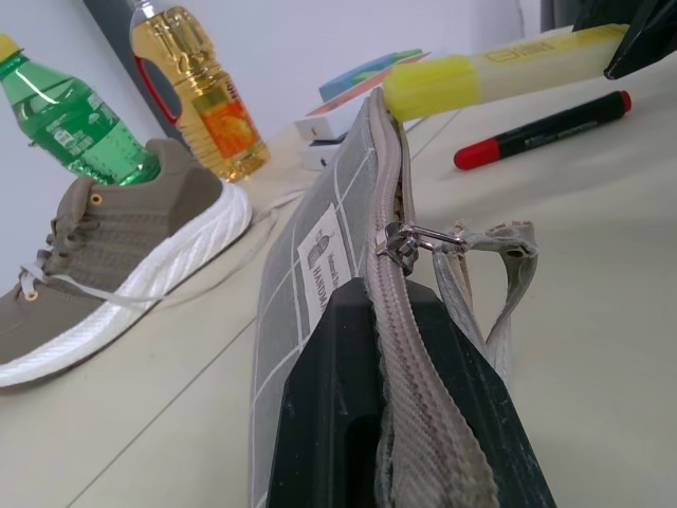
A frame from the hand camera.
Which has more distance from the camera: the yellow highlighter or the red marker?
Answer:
the red marker
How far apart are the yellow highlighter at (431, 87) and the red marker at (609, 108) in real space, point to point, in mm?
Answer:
about 197 mm
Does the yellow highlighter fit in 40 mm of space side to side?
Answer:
yes
